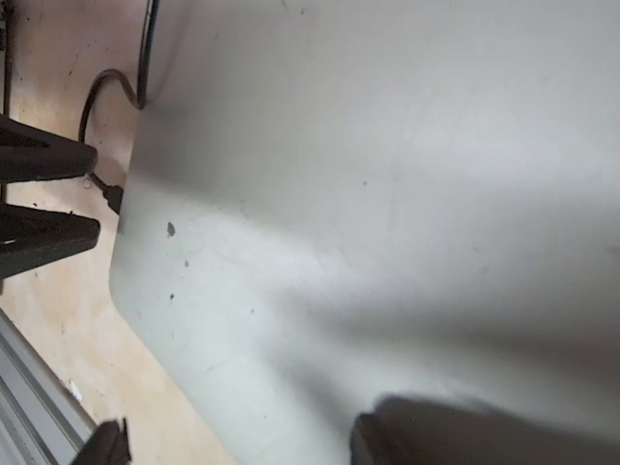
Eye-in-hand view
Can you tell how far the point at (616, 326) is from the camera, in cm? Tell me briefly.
The point at (616, 326) lies at roughly 7.6 centimetres from the camera.

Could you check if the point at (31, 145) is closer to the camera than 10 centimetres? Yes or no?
no

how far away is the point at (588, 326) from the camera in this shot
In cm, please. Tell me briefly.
From the lens, the point at (588, 326) is about 7.8 centimetres away.

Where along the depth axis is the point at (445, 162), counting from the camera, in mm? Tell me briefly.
The camera sees the point at (445, 162) at a depth of 86 millimetres.

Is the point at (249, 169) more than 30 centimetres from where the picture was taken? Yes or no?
no

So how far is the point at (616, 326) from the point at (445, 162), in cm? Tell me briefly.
Measured in 3D, the distance from the point at (616, 326) to the point at (445, 162) is 3.3 centimetres.

